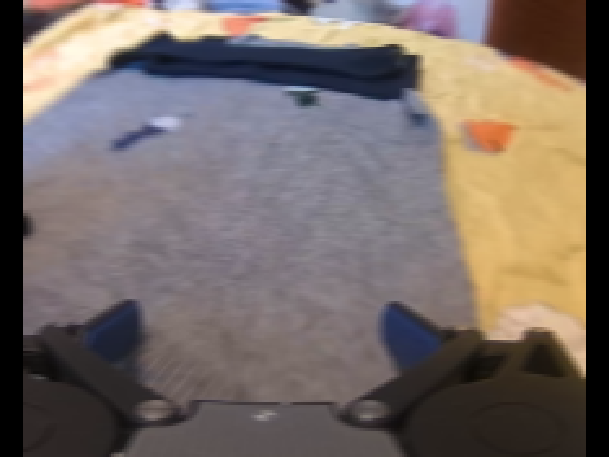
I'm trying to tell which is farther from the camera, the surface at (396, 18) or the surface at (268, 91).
The surface at (396, 18)
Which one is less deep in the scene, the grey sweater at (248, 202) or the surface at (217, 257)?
The surface at (217, 257)
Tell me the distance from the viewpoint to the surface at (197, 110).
302 mm
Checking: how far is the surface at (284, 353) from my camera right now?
138 mm
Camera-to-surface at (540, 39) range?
1703 mm
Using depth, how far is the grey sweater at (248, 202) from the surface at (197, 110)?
144 mm
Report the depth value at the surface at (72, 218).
187 mm
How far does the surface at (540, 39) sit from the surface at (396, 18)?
983 mm
